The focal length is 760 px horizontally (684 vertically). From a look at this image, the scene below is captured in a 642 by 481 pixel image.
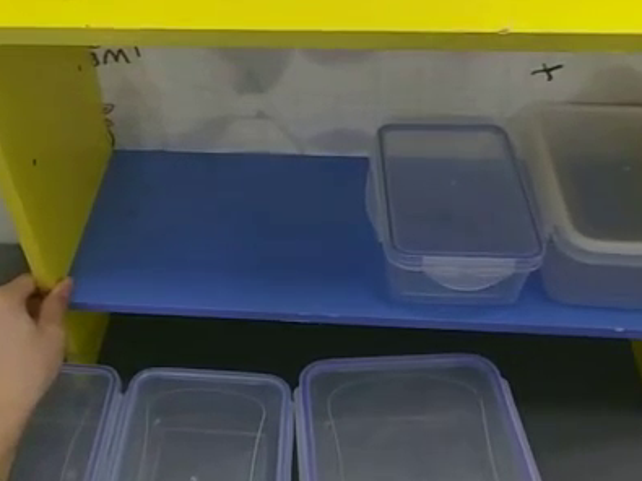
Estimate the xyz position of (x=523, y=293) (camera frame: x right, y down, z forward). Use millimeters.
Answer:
(150, 43, 599)

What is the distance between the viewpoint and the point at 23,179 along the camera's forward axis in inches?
19.29

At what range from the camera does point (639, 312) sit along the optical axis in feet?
1.929

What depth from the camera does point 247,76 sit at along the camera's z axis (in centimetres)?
64.1

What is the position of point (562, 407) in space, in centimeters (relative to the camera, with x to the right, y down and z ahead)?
(20.5, 15.8, 70.0)

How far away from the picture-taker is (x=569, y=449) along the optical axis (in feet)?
2.186

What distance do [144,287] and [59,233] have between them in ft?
0.269

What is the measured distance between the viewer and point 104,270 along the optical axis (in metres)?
0.592

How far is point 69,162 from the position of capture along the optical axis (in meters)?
0.579

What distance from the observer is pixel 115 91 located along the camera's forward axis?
2.153 ft

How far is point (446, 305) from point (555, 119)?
0.606ft

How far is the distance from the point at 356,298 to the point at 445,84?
0.214 metres

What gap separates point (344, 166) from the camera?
708 mm

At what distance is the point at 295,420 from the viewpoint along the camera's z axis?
23.06 inches

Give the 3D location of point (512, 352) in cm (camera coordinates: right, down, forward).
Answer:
(17.5, 11.4, 74.3)
